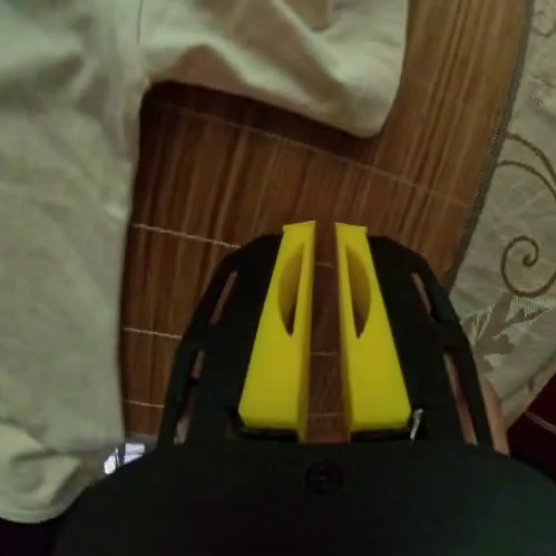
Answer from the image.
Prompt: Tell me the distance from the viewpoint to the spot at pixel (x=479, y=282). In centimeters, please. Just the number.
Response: 21

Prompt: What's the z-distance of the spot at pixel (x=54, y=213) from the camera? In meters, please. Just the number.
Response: 0.14

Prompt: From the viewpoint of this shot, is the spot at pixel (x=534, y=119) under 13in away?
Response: Yes.

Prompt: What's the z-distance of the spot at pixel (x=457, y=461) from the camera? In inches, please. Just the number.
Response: 2

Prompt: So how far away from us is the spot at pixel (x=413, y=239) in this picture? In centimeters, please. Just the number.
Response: 19

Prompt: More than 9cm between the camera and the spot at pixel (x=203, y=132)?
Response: Yes.

